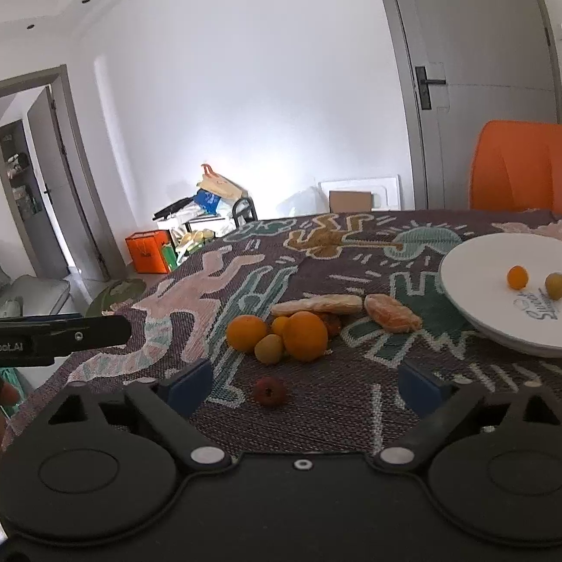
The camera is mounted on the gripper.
What does the small red fruit measure across (cm)? Number only. 2.8
What's the straight distance from the small red fruit at (269, 391) over to the white plate at (489, 333) (cm)? Number only. 17.9
